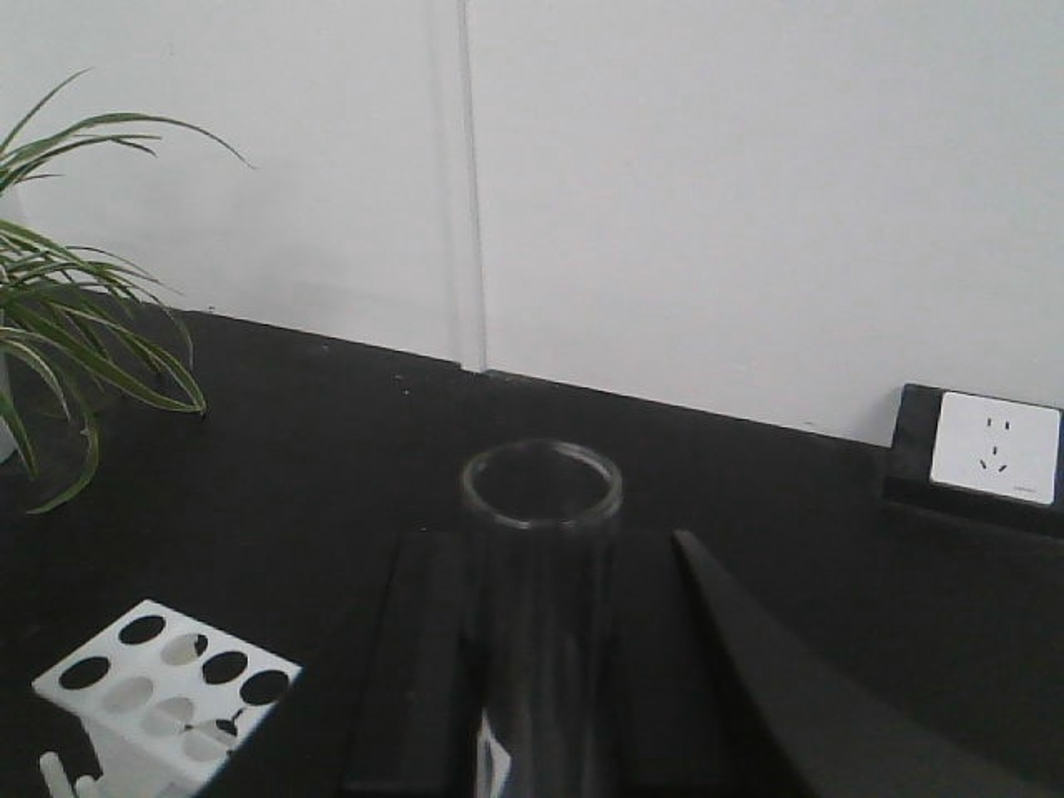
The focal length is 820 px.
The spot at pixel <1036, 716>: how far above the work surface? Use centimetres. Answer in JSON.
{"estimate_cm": 0.0}
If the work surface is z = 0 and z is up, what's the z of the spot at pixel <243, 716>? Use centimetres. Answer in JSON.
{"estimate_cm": 9.9}
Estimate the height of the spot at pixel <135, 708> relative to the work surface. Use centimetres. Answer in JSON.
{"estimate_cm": 9.7}
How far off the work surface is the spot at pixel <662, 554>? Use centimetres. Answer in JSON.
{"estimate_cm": 34.3}
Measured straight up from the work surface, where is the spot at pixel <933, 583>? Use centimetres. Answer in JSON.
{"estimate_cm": 0.0}
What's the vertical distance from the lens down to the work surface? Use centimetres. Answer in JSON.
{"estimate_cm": 41.7}
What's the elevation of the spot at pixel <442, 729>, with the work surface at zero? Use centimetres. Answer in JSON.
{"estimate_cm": 35.2}
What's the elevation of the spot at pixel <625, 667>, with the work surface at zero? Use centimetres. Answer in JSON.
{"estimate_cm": 34.6}
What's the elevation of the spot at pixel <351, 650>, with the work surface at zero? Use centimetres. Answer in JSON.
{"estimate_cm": 34.9}
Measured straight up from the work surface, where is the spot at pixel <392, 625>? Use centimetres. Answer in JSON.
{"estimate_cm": 34.7}
